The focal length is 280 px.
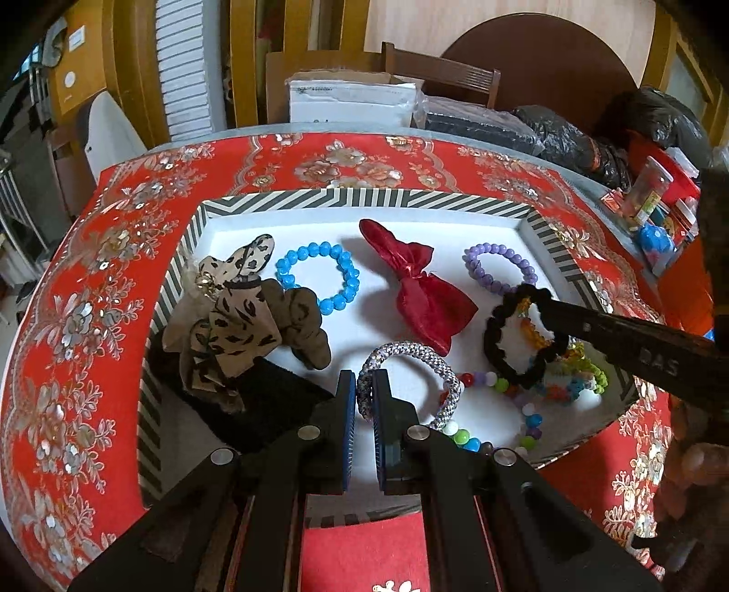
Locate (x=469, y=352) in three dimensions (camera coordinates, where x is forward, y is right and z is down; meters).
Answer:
(0.182, 0.072, 0.032)

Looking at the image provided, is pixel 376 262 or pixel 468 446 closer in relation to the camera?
pixel 468 446

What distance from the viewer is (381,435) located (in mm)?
80

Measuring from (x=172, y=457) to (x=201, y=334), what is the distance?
0.286ft

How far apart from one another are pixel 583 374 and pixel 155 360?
0.968 feet

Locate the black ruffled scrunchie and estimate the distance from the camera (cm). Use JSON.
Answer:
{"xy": [523, 337], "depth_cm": 19.4}

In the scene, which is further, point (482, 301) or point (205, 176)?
point (205, 176)

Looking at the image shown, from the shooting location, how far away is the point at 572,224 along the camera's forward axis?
0.32 metres

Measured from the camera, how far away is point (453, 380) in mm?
146

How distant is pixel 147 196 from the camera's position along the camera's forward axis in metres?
0.27

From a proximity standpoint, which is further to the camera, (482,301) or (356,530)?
(482,301)

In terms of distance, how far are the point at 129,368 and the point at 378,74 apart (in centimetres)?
80.6

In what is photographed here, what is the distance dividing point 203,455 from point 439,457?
13.2 cm

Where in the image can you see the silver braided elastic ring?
[410, 378]

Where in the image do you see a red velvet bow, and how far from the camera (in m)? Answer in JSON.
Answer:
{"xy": [419, 291], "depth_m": 0.161}

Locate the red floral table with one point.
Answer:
(91, 318)

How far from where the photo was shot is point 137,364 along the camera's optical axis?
149mm

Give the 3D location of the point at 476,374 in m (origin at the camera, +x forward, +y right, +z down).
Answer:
(0.169, 0.073, 0.044)

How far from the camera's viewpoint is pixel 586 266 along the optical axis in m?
0.27

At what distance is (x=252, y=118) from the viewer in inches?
29.23

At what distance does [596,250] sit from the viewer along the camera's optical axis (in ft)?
0.97
